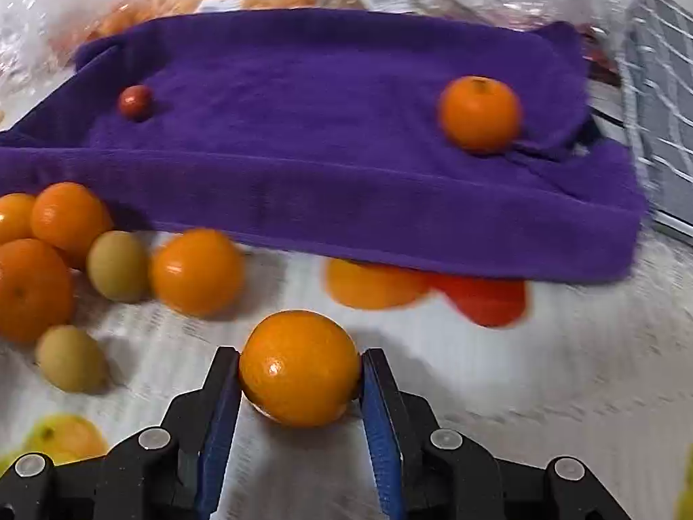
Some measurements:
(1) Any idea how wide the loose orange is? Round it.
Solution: Around 3 cm.
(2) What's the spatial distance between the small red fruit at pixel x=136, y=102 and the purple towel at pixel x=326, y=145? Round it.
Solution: Around 13 cm.
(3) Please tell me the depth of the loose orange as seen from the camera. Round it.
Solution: Around 10 cm.
